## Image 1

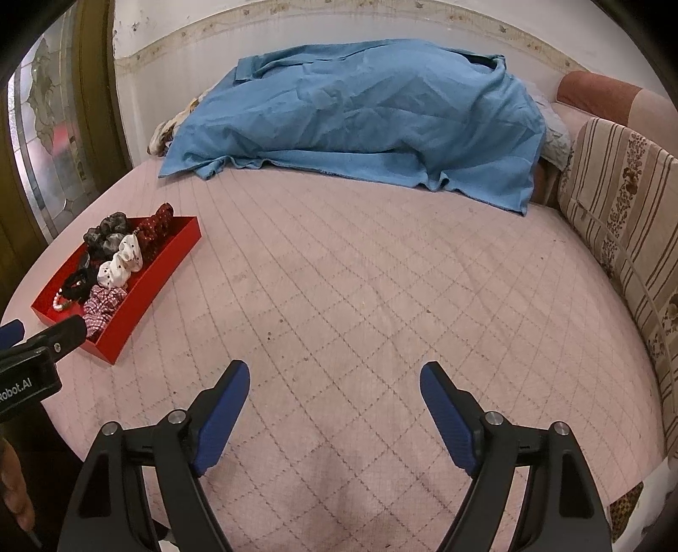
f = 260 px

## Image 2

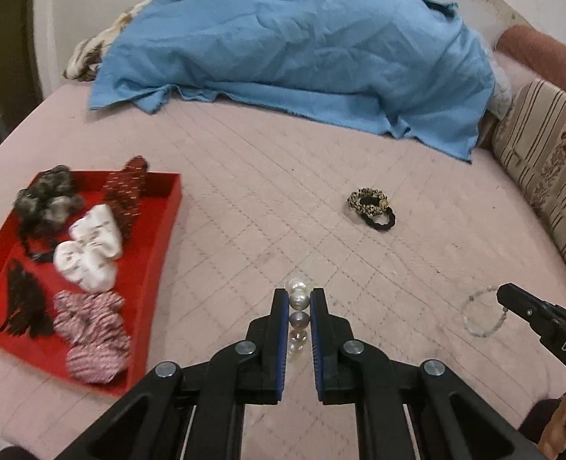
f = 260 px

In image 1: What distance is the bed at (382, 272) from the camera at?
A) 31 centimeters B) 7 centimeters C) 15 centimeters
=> A)
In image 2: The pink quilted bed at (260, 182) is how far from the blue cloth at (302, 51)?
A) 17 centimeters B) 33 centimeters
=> B)
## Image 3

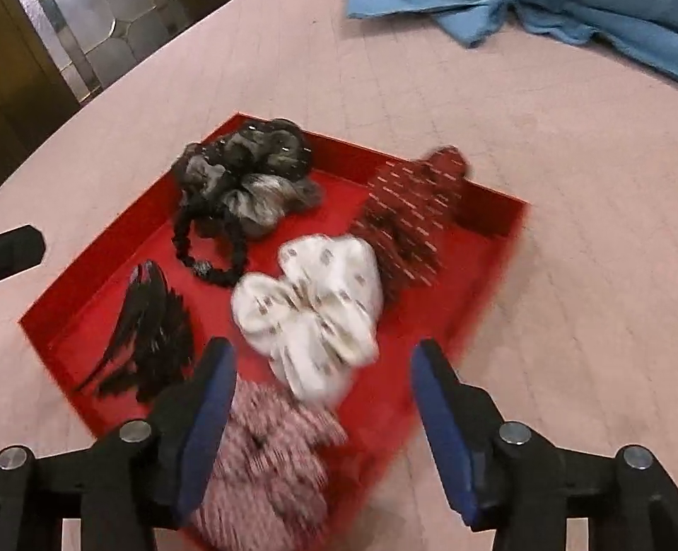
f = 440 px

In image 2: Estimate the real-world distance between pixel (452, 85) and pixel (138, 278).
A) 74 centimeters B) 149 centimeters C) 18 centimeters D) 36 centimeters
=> A)
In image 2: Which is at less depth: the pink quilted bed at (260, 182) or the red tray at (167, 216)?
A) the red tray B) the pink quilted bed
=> A)
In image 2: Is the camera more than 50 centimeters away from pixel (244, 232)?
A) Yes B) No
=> B)
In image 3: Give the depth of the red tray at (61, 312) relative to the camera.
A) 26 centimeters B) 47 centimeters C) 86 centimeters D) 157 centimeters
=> A)
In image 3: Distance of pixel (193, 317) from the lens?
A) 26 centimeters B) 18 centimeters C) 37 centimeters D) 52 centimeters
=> A)
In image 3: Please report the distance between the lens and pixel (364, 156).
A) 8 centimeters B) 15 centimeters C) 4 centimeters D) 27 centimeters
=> D)
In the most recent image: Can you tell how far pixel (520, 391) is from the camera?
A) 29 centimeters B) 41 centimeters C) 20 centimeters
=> C)
